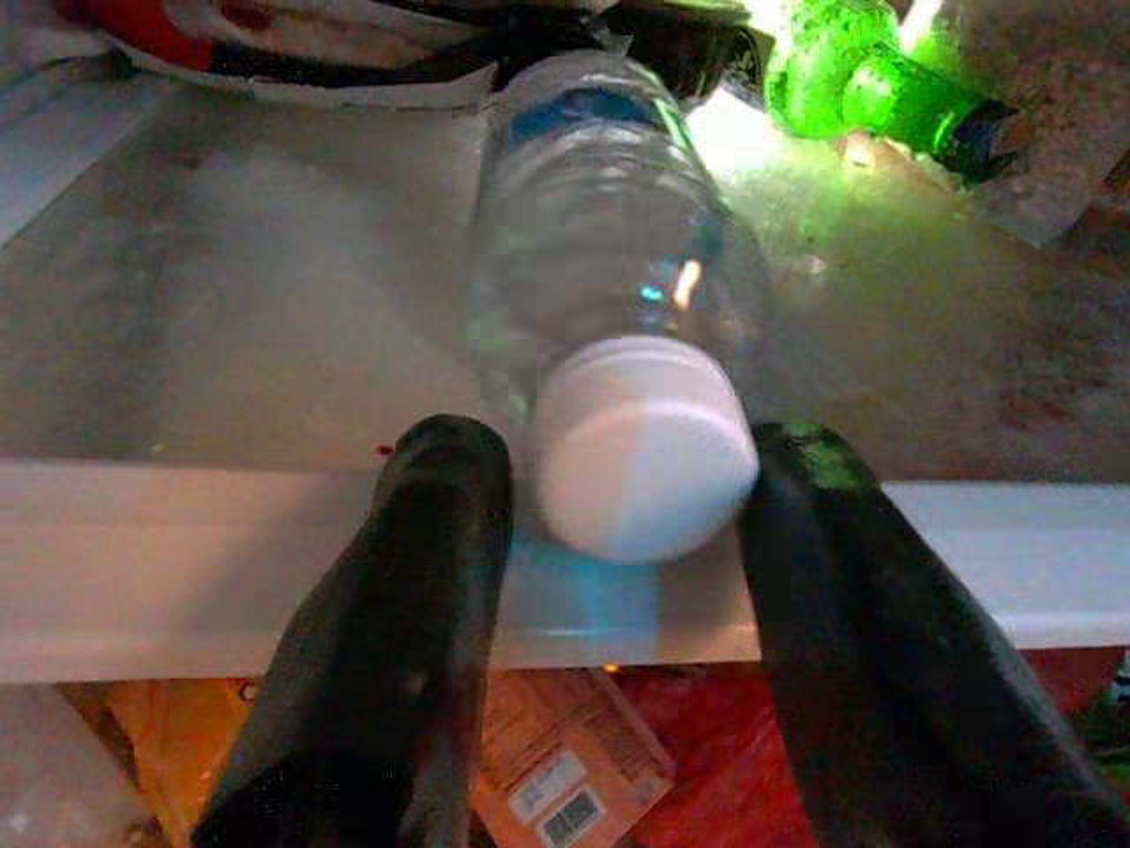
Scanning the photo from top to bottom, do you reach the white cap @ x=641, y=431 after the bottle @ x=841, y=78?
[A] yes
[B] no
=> A
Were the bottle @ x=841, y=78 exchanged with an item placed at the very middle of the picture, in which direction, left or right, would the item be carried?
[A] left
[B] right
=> B
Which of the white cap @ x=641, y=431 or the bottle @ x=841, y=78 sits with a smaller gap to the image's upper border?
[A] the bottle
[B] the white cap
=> A
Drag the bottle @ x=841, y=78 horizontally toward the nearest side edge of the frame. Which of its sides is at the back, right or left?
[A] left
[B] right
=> A
